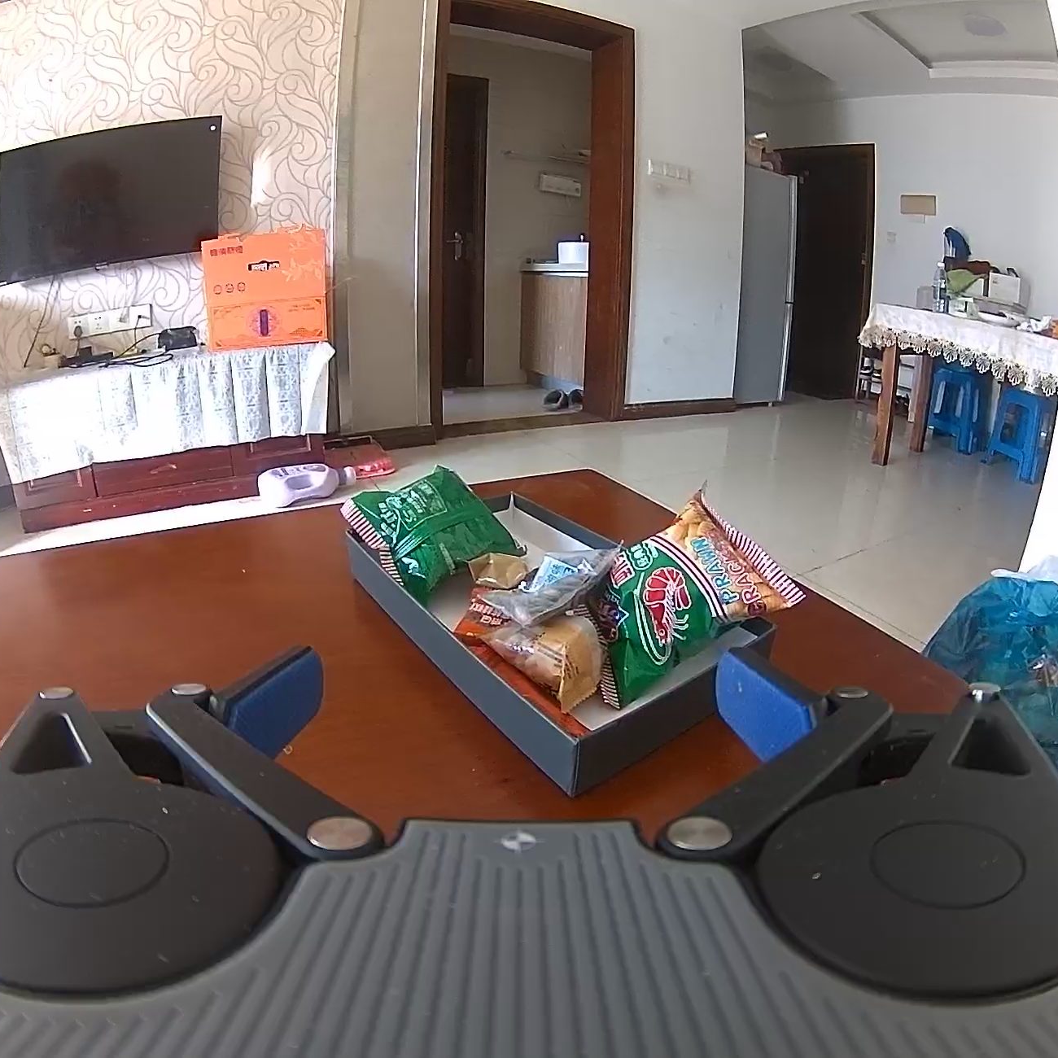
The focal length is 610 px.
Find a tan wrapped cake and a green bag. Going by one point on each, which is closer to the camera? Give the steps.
Tan wrapped cake: at (555, 655), depth ≈ 35.3 cm
Green bag: at (434, 521), depth ≈ 48.7 cm
Comparison: 35.3 < 48.7
Closer: tan wrapped cake
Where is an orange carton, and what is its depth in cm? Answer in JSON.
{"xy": [264, 290], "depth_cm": 178.8}
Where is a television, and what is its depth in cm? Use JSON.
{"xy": [108, 199], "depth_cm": 167.1}
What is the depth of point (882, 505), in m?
2.183
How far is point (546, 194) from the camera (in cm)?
386.7
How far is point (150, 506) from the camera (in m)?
1.853
